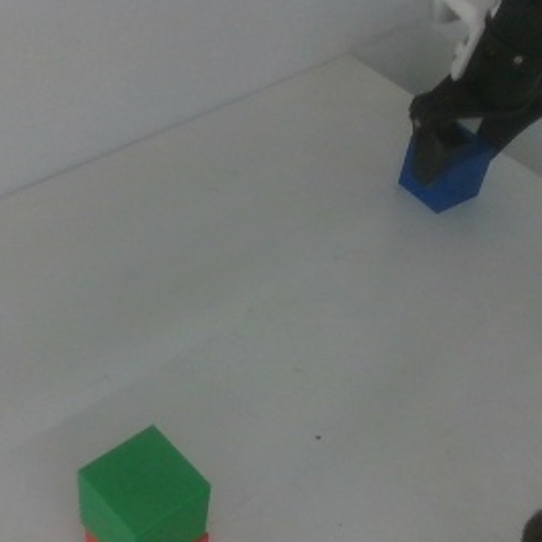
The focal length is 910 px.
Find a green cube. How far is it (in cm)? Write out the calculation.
Pixel: (144, 492)
Edges: (96, 535), (191, 466)
Size in the image = √((191 - 96)² + (535 - 466)²) = 117 px
Physical size ≈ 6.6 cm
Depth = focal length × physical size / size in the image = 910 × 6.6 / 117 = 51.3 cm
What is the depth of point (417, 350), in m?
0.707
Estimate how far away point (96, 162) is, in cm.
85.2
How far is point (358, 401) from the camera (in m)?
0.673
